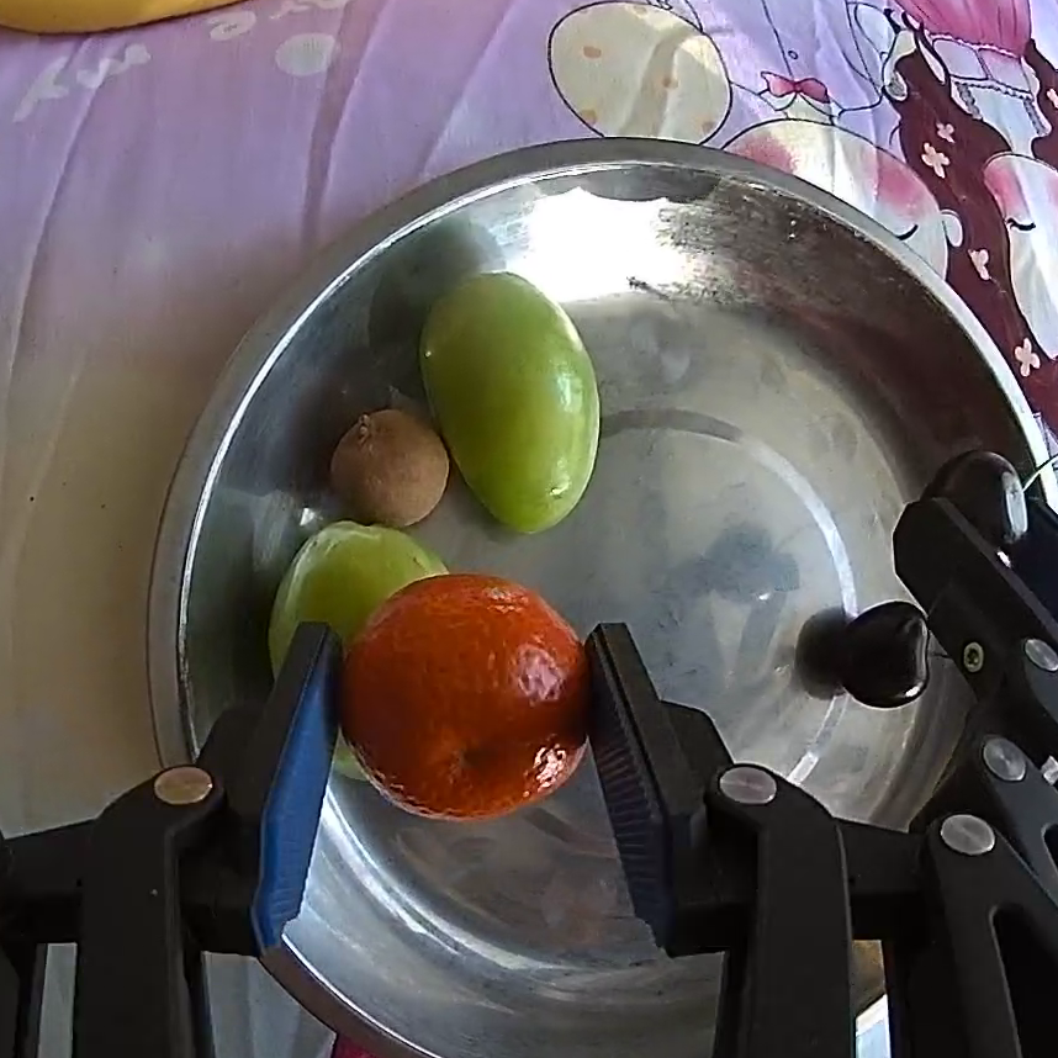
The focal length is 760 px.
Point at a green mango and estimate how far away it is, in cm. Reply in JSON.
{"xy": [512, 401], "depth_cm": 15.4}
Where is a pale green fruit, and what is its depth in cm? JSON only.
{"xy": [352, 580], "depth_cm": 14.2}
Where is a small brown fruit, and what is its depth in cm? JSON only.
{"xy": [389, 469], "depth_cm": 15.9}
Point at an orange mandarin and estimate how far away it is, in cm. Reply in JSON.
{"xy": [466, 693], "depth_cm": 10.2}
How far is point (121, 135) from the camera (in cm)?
18.4
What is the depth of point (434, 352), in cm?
15.8
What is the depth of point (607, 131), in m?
0.197
